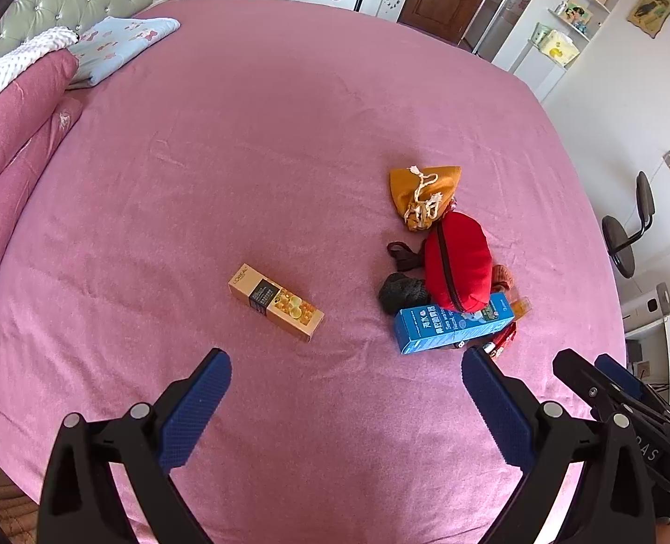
Q1. I need the actual distance from point (x=434, y=377) to point (x=307, y=269), not the on-screen one. Round it. Write numbers in words.
A1. Twenty-four centimetres

Q2. I need the actual distance from point (x=331, y=488) to point (x=358, y=109), not the on-screen one. Round it. Write numbers in words.
A2. Seventy centimetres

Q3. I need the actual distance from point (x=199, y=251) to point (x=272, y=221), not the on-screen one. Round it. Write numbers in words.
A3. Twelve centimetres

Q4. What's the depth of point (x=311, y=268) in this frame? Round it. Write numbers in words.
A4. Forty-one centimetres

Q5. What's the range from the camera to point (x=331, y=488)? Round it. Write numbers in words.
A5. Twenty-nine centimetres

Q6. How far into the scene is point (x=358, y=109), counting from the camera? Round it. Write numbers in words.
A6. Fifty-seven centimetres

Q7. Camera-to-point (x=272, y=221) range? Round it. Write numbers in words.
A7. Forty-two centimetres

Q8. Tell me how far into the scene point (x=307, y=269) sits, measured from the camera. Round it. Write numbers in words.
A8. Forty centimetres

